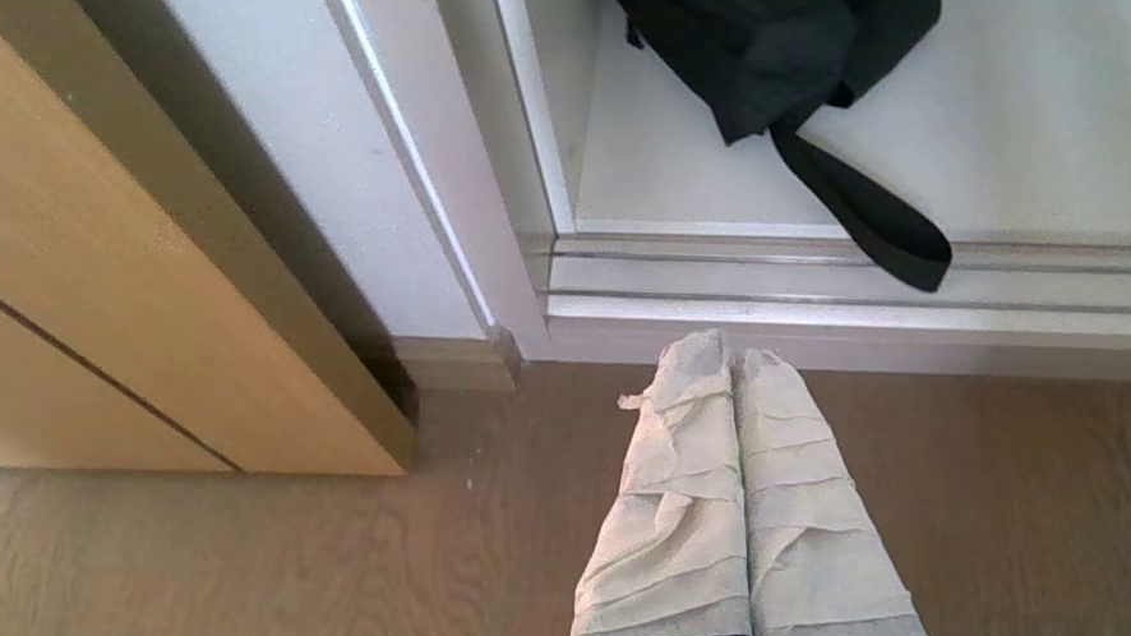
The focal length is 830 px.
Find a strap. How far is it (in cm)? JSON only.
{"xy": [895, 235], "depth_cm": 73.0}
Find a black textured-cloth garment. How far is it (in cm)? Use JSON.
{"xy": [781, 12], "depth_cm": 71.5}
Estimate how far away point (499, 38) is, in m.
0.576
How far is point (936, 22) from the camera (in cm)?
82.2
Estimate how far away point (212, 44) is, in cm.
45.6
